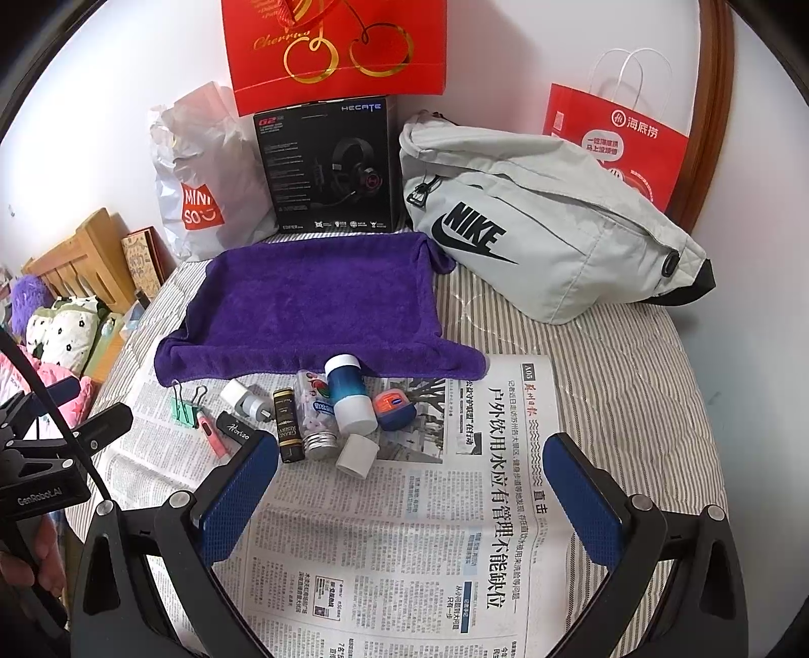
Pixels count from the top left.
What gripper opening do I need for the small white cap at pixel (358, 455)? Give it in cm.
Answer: 2.6 centimeters
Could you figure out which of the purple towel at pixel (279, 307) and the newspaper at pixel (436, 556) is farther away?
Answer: the purple towel
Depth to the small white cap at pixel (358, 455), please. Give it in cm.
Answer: 24.1 centimeters
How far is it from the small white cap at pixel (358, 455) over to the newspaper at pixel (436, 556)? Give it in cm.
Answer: 10.5 centimeters
